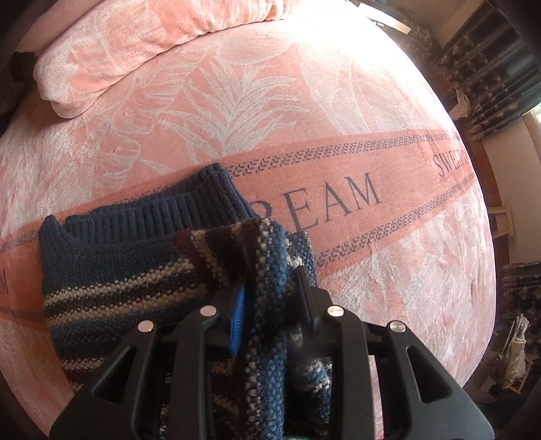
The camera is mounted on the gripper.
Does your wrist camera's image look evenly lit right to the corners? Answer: No, some corners are darker
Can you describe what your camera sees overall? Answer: A dark knitted garment with light stripes lies on a pink bedspread patterned with pale leaves and printed lettering. Black gripper fingers reach in from the bottom of the view, around a bunched-up part of the garment. Part of a pink pillow shows at the top, and the floor and some dark patterned fabric are visible at the right.
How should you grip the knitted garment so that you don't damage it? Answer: Gently, without snagging the knit
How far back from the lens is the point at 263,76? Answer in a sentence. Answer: From where the picture was taken, the point at 263,76 is about 241 millimetres away.
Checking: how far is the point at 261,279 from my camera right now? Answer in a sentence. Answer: Looking through the camera, the point at 261,279 is about 96 millimetres away.
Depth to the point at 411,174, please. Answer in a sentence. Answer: The distance from the camera to the point at 411,174 is 264 millimetres.
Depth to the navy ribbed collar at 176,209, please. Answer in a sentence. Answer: From the lens, the navy ribbed collar at 176,209 is about 168 millimetres away.
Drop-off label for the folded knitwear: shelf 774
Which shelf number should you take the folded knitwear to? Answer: Shelf 774
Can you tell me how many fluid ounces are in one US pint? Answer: 16 fluid ounces
